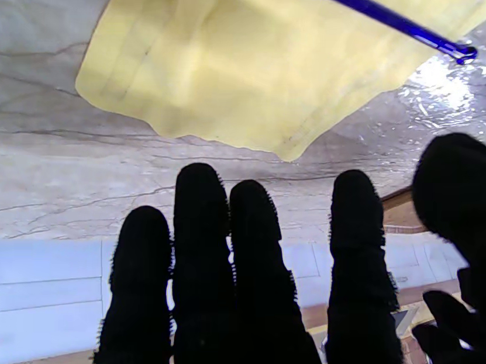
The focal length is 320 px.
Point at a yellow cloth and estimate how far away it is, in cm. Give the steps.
Location: (241, 70)
Endpoints: (92, 36), (378, 93)
Span in the image = √((378 - 92)² + (93 - 36)²) = 292 px
True span ≈ 14.3 cm
Depth = focal length × true span / span in the image = 320 × 14.3 / 292 = 15.7 cm
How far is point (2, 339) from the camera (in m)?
0.30
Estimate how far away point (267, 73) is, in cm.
15.5
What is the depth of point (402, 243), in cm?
80.3
